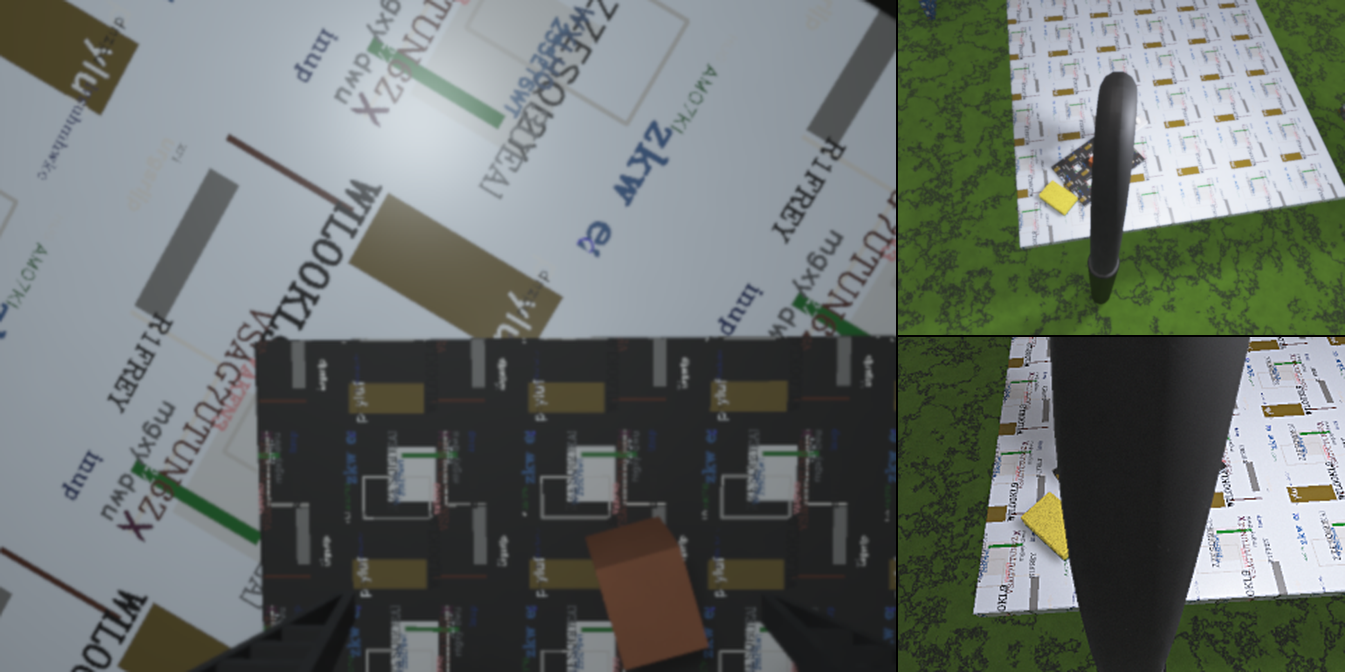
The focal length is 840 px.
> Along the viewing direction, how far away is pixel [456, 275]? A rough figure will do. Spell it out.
thirty-one centimetres
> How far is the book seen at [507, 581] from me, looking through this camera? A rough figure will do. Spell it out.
thirty centimetres
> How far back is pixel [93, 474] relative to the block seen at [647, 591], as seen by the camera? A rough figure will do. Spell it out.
six centimetres
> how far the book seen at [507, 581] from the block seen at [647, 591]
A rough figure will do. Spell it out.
six centimetres
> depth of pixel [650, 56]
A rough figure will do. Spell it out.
thirty centimetres
